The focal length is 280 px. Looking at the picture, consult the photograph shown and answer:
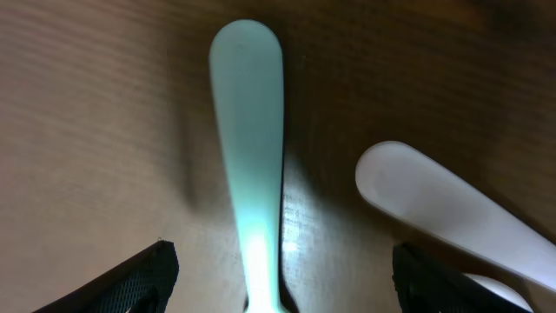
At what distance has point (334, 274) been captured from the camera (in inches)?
4.34

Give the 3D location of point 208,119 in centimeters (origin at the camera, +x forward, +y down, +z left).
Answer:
(9.6, -1.3, 2.4)

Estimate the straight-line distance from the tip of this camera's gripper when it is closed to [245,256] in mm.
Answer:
19

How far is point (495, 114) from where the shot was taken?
84 mm

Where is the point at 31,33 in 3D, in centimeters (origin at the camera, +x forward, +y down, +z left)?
(9.4, -4.1, 8.3)

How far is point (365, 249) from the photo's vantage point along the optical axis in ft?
0.34

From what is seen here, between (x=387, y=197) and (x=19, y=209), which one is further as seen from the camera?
(x=19, y=209)

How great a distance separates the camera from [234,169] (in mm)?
97

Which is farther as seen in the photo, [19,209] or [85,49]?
[19,209]

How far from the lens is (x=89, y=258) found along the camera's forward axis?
0.407 feet

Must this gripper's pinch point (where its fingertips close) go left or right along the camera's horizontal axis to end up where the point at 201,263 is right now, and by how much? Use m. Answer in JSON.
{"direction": "left", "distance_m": 0.031}

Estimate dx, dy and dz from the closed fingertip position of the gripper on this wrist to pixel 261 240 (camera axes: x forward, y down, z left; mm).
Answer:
(8, -3, 6)

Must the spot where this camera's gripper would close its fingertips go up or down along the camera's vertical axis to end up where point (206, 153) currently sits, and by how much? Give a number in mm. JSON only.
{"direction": "up", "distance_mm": 35}

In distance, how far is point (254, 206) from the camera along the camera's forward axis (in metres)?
0.10

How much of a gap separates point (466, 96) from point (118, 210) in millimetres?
131

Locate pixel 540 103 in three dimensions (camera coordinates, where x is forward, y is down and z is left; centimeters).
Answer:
(8.2, -1.6, -7.6)

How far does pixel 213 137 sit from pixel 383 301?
92 millimetres

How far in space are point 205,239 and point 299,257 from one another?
0.124 ft

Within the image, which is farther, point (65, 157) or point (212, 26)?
point (65, 157)

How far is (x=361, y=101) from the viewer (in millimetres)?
88

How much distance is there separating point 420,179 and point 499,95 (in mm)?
33

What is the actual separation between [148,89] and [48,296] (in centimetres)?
12.1

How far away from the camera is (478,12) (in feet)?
0.25

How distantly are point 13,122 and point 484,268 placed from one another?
184 millimetres

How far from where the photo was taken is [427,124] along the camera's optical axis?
8.8 cm
